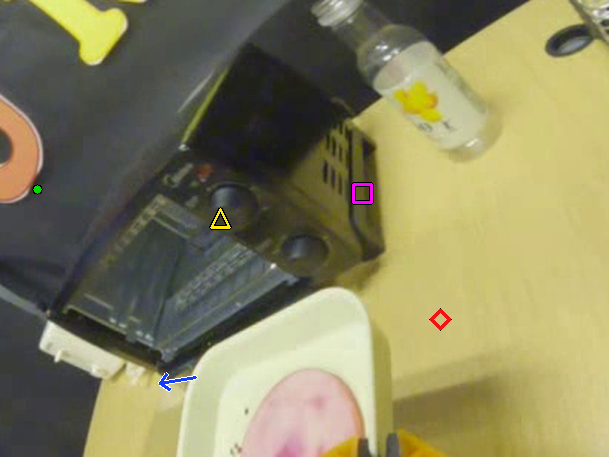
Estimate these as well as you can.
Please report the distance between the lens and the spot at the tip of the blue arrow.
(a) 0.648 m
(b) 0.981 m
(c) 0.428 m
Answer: a
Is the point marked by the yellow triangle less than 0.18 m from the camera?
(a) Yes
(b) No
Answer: b
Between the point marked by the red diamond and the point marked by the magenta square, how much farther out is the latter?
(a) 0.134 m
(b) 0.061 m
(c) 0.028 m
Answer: a
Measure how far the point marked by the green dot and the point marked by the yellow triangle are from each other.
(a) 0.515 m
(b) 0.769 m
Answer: b
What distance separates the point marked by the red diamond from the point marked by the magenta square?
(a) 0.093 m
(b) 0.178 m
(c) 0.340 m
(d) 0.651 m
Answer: b
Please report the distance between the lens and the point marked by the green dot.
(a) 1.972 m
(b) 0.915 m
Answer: b
